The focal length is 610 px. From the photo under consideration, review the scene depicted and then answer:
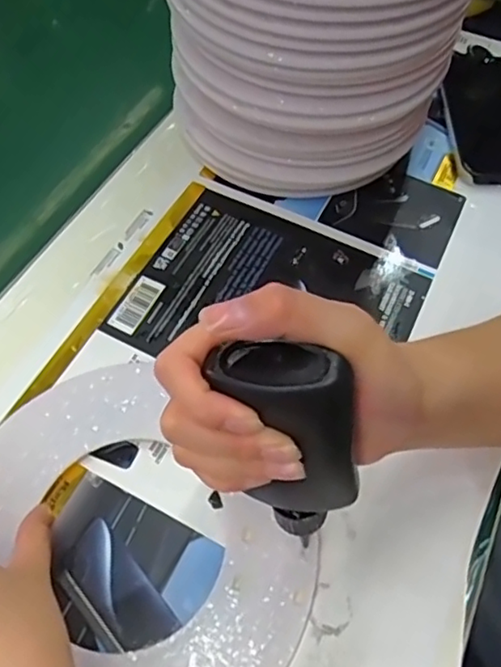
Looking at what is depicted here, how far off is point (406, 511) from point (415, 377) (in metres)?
0.134

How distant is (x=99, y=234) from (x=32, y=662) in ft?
0.909

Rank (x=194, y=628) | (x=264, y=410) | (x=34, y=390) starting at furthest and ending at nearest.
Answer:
(x=34, y=390)
(x=194, y=628)
(x=264, y=410)

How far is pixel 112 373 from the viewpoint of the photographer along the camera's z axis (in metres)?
0.386

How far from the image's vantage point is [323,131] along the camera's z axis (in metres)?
0.397

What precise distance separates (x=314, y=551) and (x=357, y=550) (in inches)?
0.98

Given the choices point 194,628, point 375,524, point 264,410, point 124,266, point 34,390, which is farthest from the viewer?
point 124,266

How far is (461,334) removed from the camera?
0.305 m

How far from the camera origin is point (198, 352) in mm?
229

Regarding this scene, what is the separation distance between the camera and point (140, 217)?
452 mm

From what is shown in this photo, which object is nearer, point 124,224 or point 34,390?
point 34,390

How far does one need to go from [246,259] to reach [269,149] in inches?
3.13

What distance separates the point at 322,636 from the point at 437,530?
8.3 centimetres

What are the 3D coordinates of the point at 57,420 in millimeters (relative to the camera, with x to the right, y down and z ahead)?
(-114, 49, 369)

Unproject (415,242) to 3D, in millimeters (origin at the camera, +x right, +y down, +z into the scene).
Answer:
(123, -69, 445)

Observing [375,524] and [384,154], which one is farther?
[384,154]

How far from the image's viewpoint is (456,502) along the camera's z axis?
0.352 m

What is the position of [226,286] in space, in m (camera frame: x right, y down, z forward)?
(-0.017, -0.034, 0.421)

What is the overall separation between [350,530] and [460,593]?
0.061m

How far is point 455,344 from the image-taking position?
0.293 meters

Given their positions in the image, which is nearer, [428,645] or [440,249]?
[428,645]

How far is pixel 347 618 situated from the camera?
32.3cm

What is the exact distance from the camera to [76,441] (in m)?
0.363
